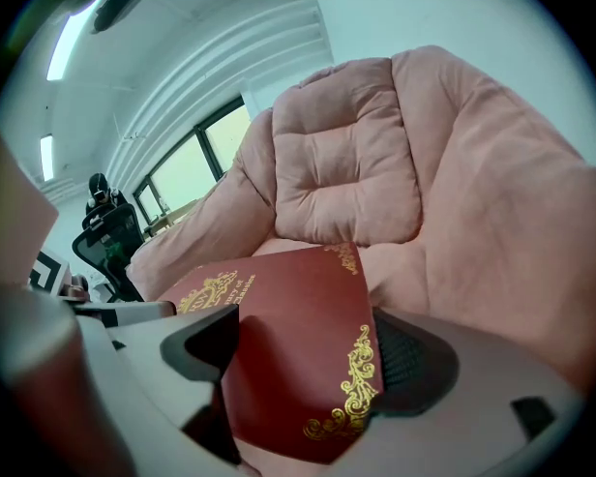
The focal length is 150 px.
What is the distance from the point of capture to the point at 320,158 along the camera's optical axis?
30.9 centimetres

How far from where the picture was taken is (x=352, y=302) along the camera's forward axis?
0.081 metres

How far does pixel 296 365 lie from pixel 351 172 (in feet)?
1.074

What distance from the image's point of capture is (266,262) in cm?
12.8

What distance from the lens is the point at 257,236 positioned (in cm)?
36.9

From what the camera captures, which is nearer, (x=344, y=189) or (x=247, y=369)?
(x=247, y=369)

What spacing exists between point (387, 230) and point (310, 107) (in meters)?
0.337

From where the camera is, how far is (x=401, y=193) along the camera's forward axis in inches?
8.46

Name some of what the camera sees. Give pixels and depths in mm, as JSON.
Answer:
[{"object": "book", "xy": [292, 362], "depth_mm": 62}]

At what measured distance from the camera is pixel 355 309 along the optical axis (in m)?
0.078

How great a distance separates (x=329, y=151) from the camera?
0.296m

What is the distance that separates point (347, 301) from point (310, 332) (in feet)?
0.095

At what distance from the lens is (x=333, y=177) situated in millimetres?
314

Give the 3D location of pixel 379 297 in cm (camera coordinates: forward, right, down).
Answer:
(17.2, 10.9, 7.9)

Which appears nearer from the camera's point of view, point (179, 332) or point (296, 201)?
point (179, 332)

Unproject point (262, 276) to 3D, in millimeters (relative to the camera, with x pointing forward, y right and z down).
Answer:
(117, -29, 31)

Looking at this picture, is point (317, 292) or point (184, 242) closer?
point (317, 292)

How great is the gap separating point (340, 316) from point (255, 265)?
0.085 m
